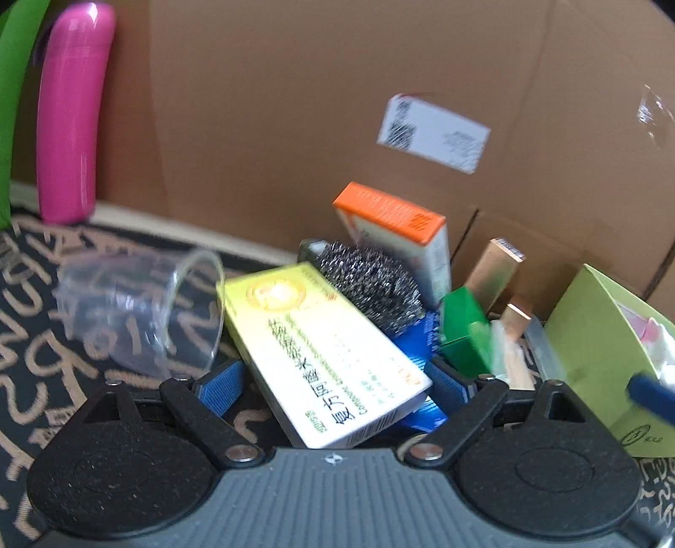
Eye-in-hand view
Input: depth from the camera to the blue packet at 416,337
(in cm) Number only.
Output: 19
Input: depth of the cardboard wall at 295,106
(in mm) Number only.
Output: 182
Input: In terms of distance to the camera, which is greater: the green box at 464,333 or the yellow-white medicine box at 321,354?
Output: green box
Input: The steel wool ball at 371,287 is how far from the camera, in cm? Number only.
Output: 19
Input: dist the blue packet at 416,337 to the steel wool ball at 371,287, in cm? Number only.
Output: 4
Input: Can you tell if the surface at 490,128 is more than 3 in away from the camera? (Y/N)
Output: Y
